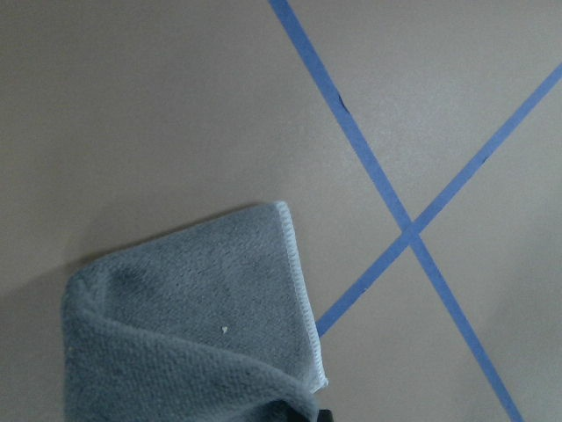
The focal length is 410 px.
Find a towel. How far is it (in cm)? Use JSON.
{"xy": [188, 325], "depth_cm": 20.5}
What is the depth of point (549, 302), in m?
0.342
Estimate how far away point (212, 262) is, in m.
0.208
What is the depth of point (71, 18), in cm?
17.6
